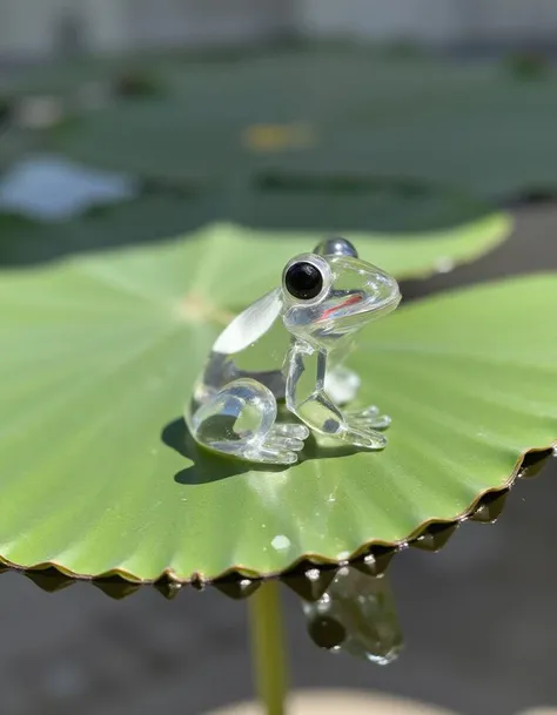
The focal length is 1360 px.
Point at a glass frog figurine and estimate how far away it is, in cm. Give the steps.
Location: (294, 361)
Edges: (228, 454), (364, 262)
Apparent size = sqrt((364 - 228)^2 + (454 - 262)^2) = 235 px
Physical size: about 3.2 cm
Depth = focal length * physical size / apparent size = 1360 * 3.2 / 235 = 18.5 cm
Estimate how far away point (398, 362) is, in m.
0.207
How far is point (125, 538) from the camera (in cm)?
17.0
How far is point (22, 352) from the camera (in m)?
0.221
